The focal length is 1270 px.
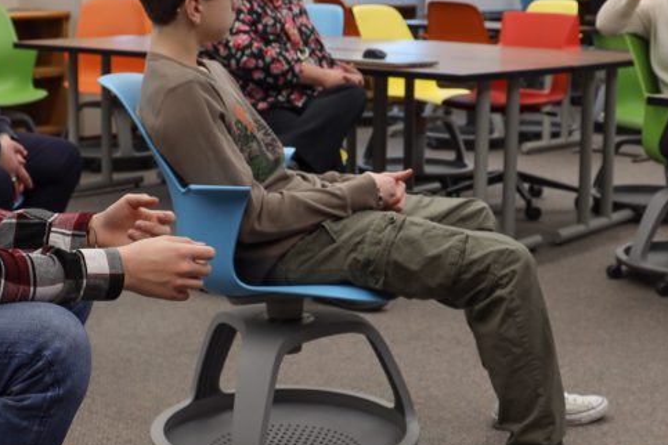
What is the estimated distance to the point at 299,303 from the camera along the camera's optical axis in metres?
2.42

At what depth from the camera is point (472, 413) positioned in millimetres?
2884

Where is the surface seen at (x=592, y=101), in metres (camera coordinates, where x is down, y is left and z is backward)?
(-0.44, -0.95, -4.78)

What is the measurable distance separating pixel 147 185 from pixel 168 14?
3.36 metres

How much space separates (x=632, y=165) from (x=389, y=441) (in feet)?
14.0

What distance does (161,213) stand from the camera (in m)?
1.84

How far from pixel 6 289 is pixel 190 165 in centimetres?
74

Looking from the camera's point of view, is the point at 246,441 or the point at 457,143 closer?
the point at 246,441

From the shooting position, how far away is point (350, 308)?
12.5 feet

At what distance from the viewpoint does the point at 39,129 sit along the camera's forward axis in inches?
270

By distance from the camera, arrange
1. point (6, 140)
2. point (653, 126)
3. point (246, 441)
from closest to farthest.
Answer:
point (246, 441) < point (6, 140) < point (653, 126)

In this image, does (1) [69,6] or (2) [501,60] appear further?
(1) [69,6]

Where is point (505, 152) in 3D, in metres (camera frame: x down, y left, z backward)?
(-0.24, -0.59, -4.47)

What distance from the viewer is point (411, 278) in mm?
2310

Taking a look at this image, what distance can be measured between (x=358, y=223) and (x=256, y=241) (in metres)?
0.20

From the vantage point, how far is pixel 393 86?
711 cm

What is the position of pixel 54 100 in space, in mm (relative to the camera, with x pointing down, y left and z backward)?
(-670, 1527, -6913)

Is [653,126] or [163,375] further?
[653,126]

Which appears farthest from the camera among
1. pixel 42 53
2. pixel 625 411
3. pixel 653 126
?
pixel 42 53

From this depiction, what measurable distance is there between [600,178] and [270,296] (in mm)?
2952

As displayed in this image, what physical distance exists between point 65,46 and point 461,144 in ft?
5.92

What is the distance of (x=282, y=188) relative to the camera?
8.27ft

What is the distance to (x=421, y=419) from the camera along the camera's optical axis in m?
2.84
